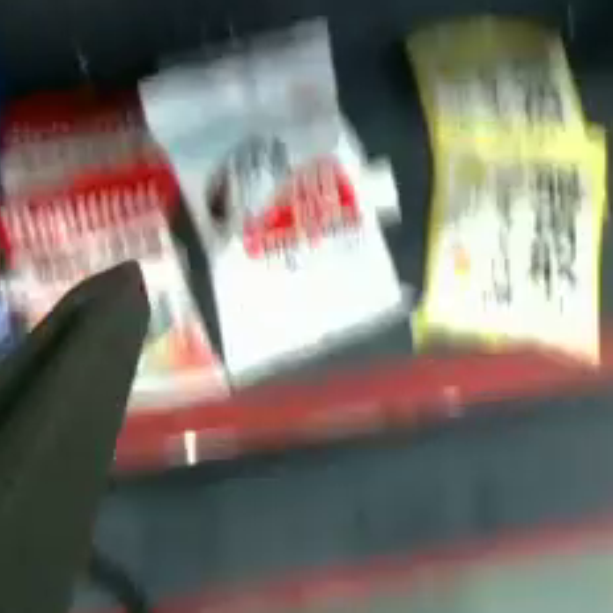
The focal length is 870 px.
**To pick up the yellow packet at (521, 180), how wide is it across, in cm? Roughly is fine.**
~13 cm

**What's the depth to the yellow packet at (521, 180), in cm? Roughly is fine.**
~67 cm

